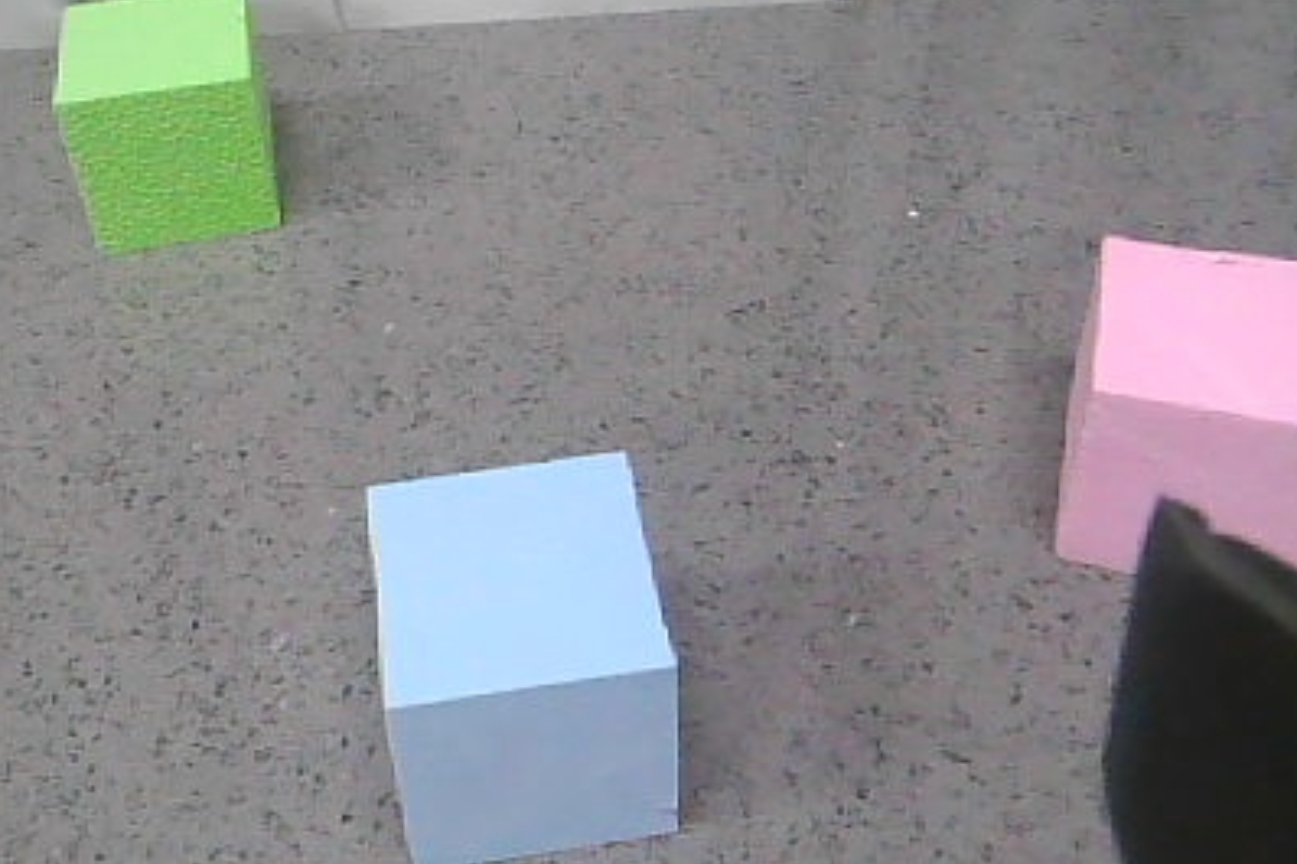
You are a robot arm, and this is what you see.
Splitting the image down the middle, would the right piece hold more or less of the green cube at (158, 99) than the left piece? Less.
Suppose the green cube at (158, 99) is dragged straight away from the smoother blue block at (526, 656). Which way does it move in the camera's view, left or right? Left.
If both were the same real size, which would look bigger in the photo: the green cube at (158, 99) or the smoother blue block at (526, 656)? The smoother blue block.
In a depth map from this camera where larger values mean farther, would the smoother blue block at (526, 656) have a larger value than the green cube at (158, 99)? No.
